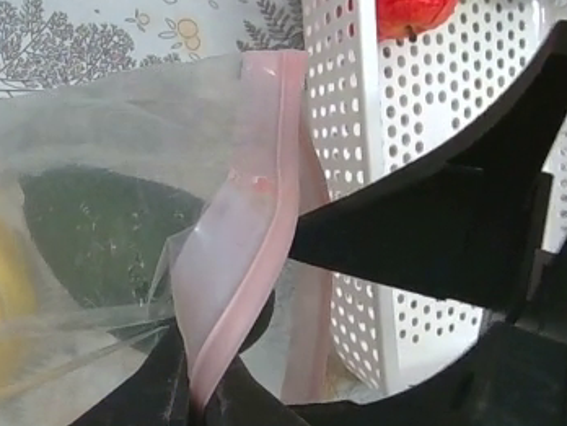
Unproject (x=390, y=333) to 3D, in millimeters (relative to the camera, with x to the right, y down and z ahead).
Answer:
(51, 58, 314)

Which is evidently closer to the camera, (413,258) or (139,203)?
(413,258)

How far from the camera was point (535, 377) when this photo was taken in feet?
0.333

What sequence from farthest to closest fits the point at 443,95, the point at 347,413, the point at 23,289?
the point at 443,95 > the point at 23,289 > the point at 347,413

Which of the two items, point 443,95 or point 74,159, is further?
point 443,95

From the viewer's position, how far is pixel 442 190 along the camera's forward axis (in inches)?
8.17

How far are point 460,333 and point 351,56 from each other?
23.3 cm

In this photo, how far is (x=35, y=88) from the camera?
0.302 metres

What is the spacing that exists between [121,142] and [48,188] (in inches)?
1.74

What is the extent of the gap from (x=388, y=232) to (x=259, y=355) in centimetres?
17.5

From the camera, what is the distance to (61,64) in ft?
1.010

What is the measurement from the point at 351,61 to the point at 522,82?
136 millimetres

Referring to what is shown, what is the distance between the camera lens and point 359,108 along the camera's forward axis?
303 mm

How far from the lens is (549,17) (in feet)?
1.533

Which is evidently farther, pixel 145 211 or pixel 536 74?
pixel 145 211

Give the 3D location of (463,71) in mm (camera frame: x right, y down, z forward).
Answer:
(116, -92, 441)

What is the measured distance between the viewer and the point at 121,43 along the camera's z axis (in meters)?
0.323

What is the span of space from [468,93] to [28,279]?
0.306 metres

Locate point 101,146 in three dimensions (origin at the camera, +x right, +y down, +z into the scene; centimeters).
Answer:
(-9.2, -3.4, 31.7)

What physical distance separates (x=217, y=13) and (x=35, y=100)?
0.110 meters

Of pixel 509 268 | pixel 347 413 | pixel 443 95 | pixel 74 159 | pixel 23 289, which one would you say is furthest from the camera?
pixel 443 95

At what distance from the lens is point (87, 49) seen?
0.314 m

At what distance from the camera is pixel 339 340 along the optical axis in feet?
1.250
